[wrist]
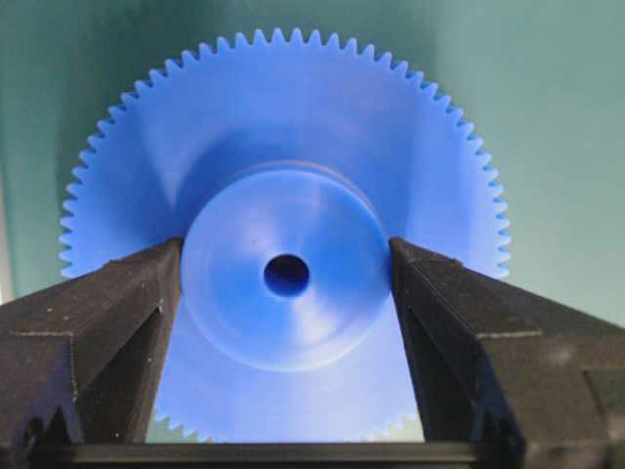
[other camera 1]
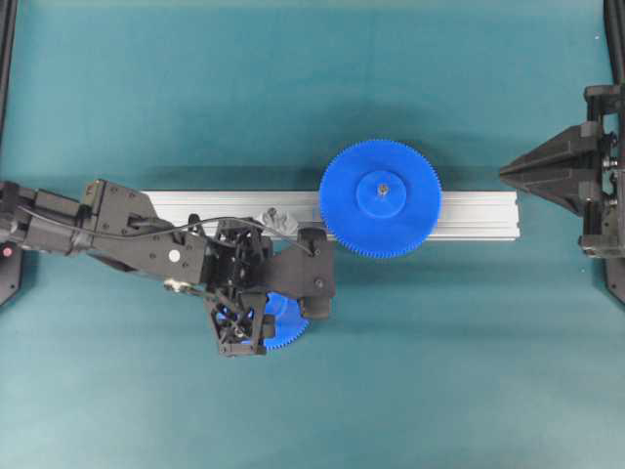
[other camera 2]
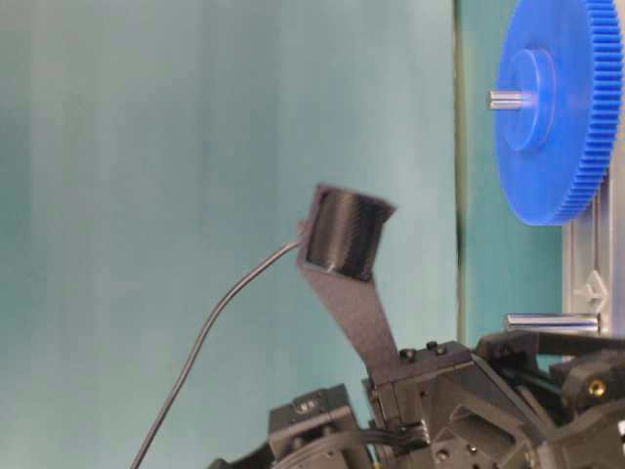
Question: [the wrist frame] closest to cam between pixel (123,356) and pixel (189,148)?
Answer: pixel (123,356)

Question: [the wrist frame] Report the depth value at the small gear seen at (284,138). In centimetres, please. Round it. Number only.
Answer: 16

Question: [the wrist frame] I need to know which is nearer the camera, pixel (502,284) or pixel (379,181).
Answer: pixel (502,284)

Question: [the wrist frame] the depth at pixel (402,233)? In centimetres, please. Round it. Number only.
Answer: 16

